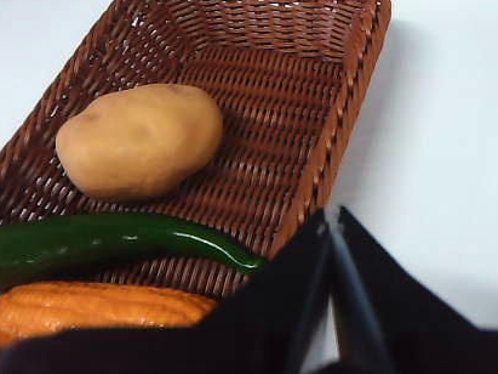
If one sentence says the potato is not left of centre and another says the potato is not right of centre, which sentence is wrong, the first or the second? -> The first
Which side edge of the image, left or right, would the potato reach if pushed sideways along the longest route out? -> Right
